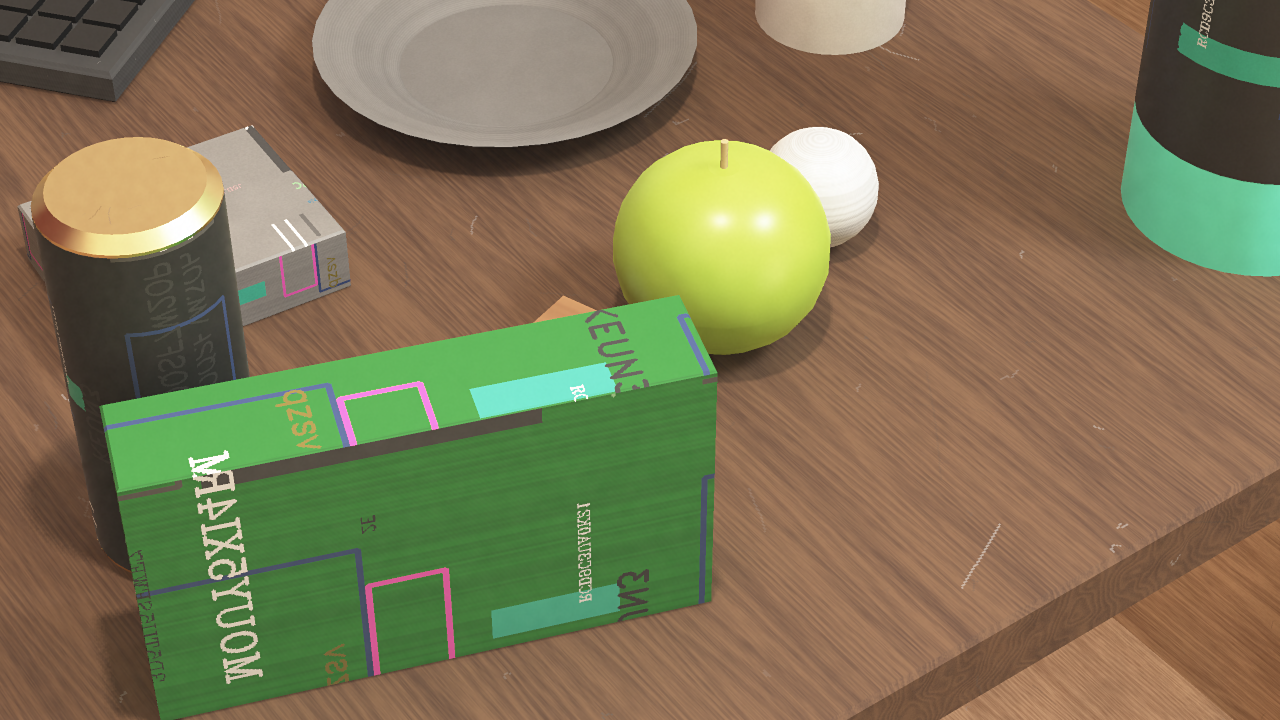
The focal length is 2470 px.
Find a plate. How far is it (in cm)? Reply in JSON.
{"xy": [503, 64], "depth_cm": 96.0}
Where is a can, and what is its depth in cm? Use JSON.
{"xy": [135, 289], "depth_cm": 67.6}
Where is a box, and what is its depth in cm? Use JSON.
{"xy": [417, 503], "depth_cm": 68.7}
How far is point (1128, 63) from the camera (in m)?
0.97
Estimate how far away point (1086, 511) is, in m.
0.78
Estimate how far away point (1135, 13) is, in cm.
147.0
